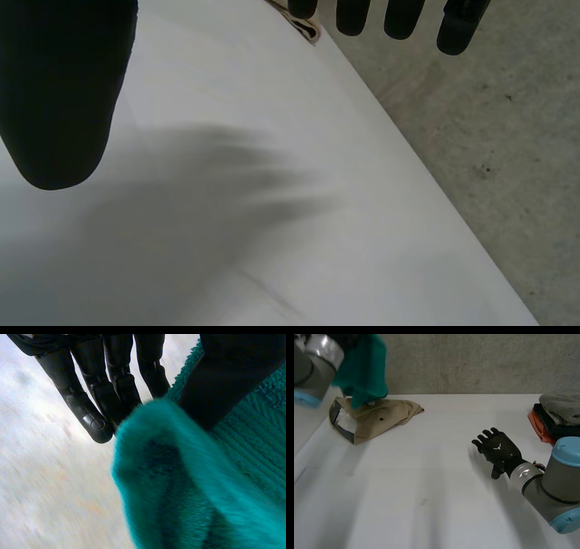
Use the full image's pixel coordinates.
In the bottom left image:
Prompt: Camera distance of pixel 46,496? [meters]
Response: Approximately 0.539 m.

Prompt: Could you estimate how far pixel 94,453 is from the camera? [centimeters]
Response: Approximately 56.3 cm.

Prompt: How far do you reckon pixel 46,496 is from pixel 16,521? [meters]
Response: Approximately 0.110 m.

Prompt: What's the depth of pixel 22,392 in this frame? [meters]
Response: Approximately 0.666 m.

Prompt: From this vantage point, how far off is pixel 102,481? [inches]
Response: Approximately 20.9 in.

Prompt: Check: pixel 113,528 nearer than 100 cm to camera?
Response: Yep.

